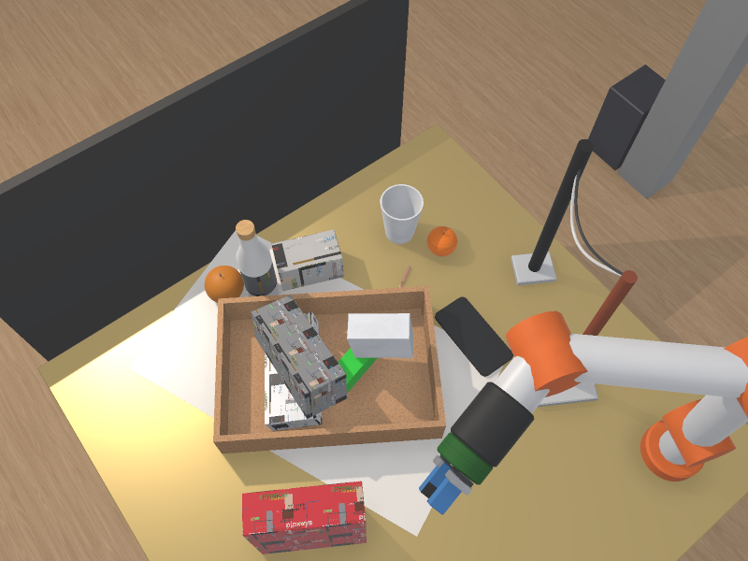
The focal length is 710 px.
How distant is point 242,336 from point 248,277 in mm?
129

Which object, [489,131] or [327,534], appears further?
[489,131]

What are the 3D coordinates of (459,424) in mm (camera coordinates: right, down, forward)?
(104, 176, 862)

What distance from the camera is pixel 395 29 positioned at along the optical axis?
144.1 centimetres

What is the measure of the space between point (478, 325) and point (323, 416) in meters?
0.33

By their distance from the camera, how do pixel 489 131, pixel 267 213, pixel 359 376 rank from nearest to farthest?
pixel 359 376, pixel 267 213, pixel 489 131

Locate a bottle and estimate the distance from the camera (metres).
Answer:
(255, 263), 1.213 metres

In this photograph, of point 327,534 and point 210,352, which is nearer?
point 327,534

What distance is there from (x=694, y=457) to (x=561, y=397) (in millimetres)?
241

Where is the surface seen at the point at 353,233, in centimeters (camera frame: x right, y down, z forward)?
(-4.0, -9.5, 142.3)

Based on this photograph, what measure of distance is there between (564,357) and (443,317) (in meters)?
0.49

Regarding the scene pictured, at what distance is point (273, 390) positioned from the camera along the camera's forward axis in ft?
4.00

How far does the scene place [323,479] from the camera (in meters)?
1.19

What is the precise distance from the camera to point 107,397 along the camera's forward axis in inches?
49.57

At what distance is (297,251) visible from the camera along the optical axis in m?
1.32

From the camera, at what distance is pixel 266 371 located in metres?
1.24

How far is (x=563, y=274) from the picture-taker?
1.38 metres

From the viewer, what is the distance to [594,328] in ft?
3.50
